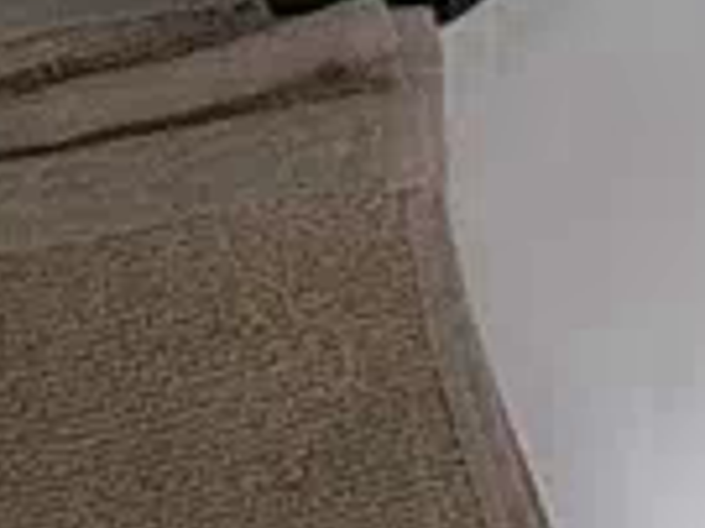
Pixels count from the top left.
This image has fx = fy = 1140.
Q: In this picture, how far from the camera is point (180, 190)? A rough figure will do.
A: 0.22 m
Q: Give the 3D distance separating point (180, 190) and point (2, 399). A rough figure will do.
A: 0.05 m
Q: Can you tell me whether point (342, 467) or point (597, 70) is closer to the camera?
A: point (342, 467)
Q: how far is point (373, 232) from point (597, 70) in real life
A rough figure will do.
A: 0.08 m
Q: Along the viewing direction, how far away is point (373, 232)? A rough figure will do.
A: 0.24 m
